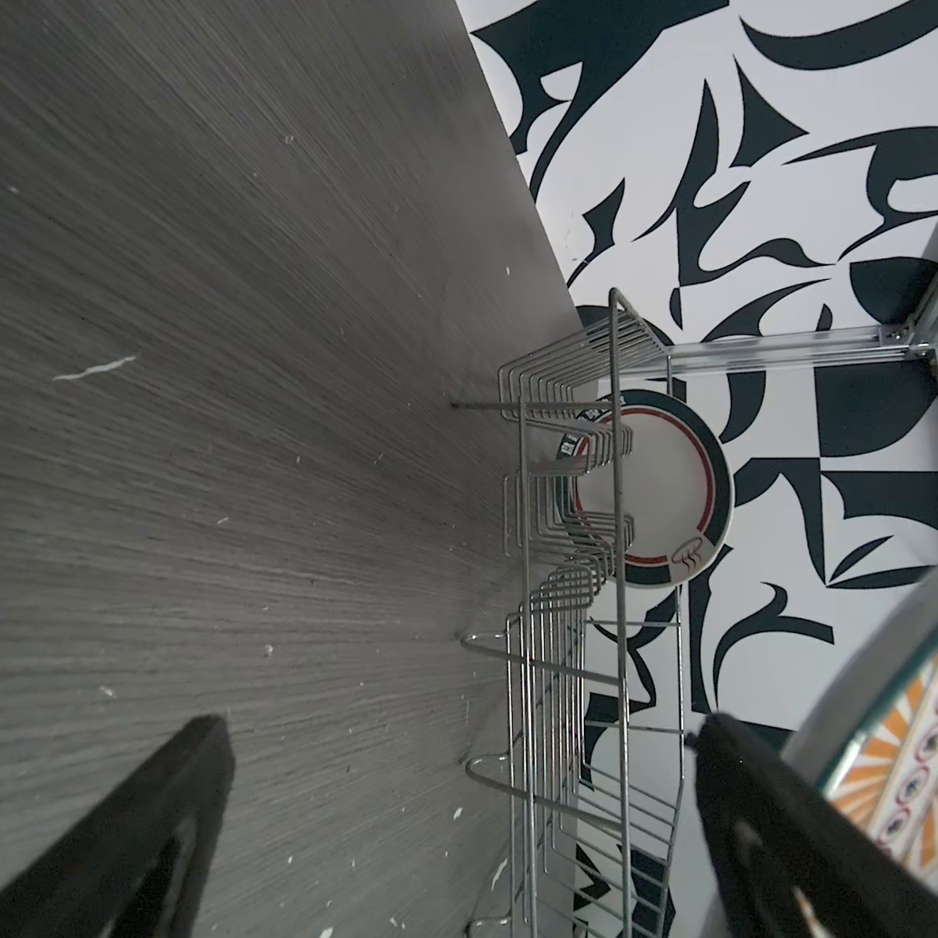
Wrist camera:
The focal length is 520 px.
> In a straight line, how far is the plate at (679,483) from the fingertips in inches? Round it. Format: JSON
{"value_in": 18}
